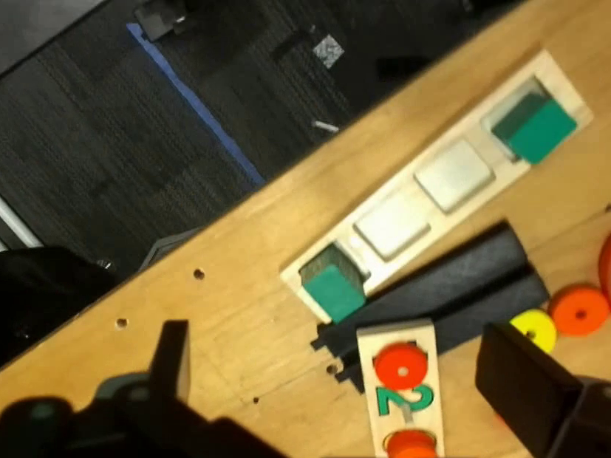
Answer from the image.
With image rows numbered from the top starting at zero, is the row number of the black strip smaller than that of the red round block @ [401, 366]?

Yes

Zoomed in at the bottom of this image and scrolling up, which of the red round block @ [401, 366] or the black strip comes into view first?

The red round block

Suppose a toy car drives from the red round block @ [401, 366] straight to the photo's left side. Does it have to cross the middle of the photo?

Yes

